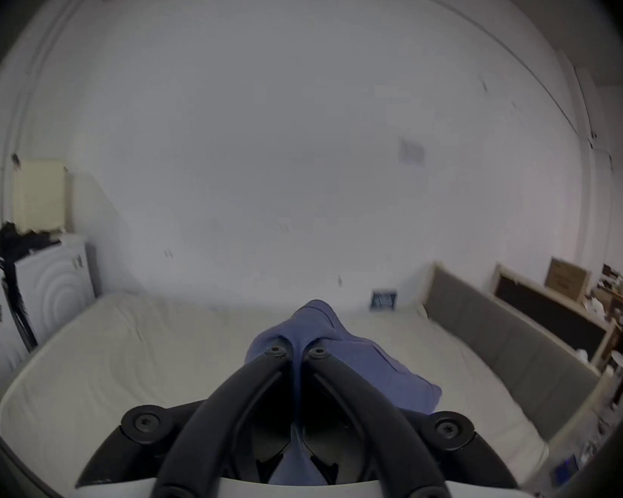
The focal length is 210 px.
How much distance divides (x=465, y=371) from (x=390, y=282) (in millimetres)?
692

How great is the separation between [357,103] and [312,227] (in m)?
0.731

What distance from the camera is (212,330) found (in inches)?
34.12

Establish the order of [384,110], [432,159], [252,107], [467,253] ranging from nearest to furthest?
[252,107]
[384,110]
[432,159]
[467,253]

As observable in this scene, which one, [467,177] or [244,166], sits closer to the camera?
[244,166]

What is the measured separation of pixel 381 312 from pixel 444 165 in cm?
100.2

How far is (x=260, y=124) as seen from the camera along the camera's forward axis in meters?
0.933

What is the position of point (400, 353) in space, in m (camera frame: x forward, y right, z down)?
(0.841, 0.403, 0.471)

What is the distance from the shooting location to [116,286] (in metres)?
1.010

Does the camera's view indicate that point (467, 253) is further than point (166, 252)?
Yes

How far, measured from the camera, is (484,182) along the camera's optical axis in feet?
3.896

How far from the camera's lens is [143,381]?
475 mm

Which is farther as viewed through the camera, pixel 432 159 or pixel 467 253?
pixel 467 253

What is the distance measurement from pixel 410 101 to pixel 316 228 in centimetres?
96.6

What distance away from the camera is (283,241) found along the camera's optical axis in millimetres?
1101

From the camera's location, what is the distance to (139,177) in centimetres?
89.3

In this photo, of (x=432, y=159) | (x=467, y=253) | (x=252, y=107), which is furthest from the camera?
(x=467, y=253)

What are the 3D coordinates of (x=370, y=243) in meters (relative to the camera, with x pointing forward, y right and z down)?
(1.173, 0.329, -0.032)

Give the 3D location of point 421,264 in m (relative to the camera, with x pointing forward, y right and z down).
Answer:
(1.260, 0.703, 0.100)

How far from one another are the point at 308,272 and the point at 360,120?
0.880m

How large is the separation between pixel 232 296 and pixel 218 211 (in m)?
0.478

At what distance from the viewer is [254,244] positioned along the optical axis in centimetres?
108.1

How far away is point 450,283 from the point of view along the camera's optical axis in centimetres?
103.0
